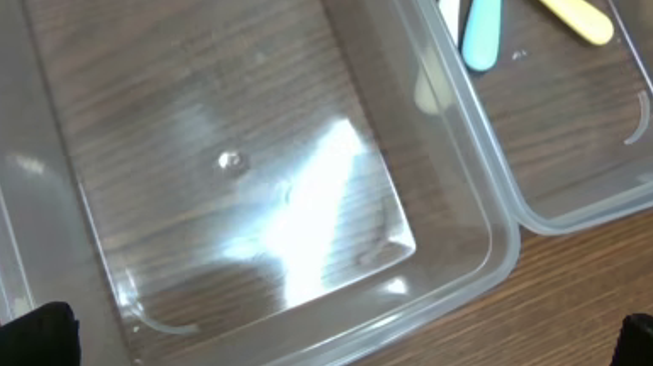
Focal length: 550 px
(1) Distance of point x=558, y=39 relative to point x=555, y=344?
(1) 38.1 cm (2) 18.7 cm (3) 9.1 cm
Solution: (2) 18.7 cm
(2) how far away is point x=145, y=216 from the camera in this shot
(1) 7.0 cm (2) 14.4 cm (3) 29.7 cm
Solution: (3) 29.7 cm
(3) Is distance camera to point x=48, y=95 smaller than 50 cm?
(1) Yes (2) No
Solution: (1) Yes
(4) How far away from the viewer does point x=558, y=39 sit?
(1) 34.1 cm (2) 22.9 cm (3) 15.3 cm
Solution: (1) 34.1 cm
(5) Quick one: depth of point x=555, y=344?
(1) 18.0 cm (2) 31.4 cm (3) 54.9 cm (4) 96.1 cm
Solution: (2) 31.4 cm
